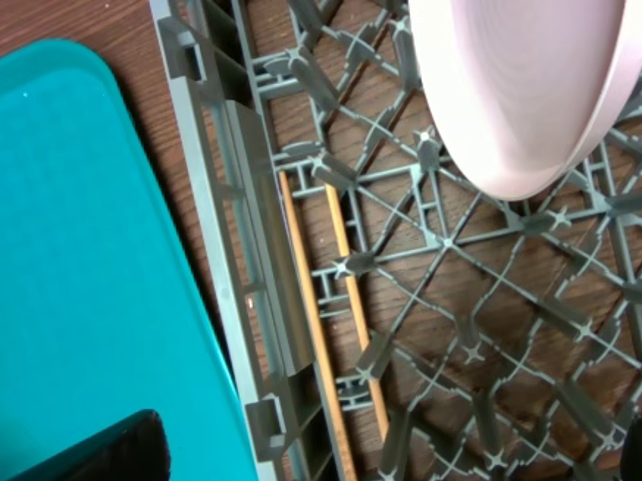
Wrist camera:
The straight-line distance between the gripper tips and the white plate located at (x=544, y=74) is 15.5 cm.
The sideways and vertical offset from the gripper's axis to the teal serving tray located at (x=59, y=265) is 24.5 cm to the left and 7.4 cm down.
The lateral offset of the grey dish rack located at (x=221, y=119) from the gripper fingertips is 9.4 cm to the left.
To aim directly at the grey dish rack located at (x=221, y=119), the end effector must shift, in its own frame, up.
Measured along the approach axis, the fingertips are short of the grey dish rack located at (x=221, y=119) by 19.5 cm.
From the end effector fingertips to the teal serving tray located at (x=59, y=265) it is 35.0 cm.
